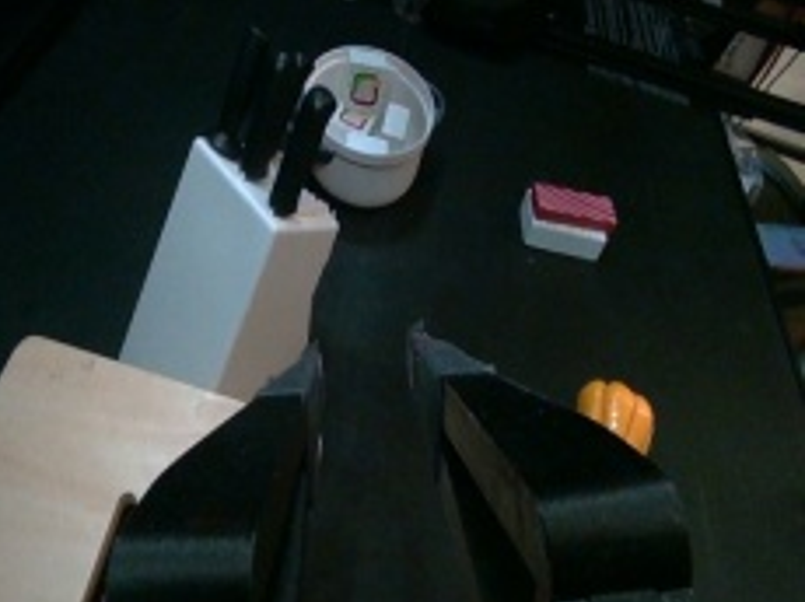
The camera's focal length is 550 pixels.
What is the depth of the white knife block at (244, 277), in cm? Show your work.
Actual size ≈ 9.1 cm
Edges: (156, 248), (309, 299)
Size in the image = √((309 - 156)² + (299 - 248)²) = 161 px
Depth = focal length × actual size / size in the image = 550 × 9.1 / 161 = 31.1 cm
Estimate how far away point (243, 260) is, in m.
0.287
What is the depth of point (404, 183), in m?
0.475
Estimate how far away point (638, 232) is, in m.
0.523
